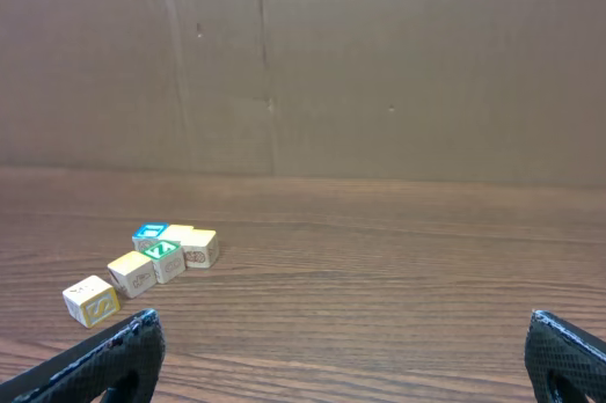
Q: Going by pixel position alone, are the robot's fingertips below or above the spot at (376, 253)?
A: below
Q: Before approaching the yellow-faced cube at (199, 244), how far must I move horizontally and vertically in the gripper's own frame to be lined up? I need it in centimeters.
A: 15.5 cm left; 14.7 cm down
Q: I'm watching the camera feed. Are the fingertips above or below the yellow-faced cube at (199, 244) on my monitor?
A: below
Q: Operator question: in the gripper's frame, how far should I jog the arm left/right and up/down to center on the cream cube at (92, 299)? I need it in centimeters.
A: 22.2 cm left; 15.1 cm down
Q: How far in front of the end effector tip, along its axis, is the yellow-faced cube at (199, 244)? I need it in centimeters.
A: 27.1 cm
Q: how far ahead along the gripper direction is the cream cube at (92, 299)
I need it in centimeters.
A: 18.7 cm
